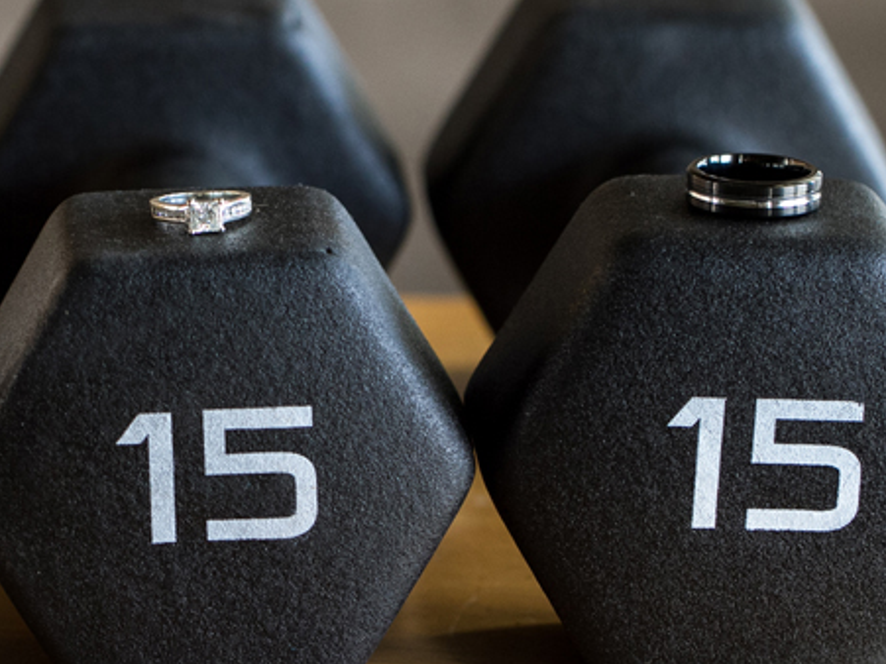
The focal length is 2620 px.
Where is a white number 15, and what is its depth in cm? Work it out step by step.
Position in the image: (775, 456)
Edges: (668, 427), (861, 476)
Apparent size = √((861 - 668)² + (476 - 427)²) = 199 px
Real size ≈ 3.5 cm
Distance from the camera = focal length · real size / apparent size = 2620 · 3.5 / 199 = 46.1 cm
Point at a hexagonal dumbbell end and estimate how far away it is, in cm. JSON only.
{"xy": [737, 437], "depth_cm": 46.4}
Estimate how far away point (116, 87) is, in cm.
60.0
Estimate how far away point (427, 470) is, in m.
0.467
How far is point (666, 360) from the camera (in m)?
0.462
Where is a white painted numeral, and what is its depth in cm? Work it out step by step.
Position in the image: (228, 466)
Edges: (116, 444), (317, 482)
Apparent size = √((317 - 116)² + (482 - 444)²) = 205 px
Real size ≈ 3.6 cm
Distance from the camera = focal length · real size / apparent size = 2620 · 3.6 / 205 = 46.0 cm
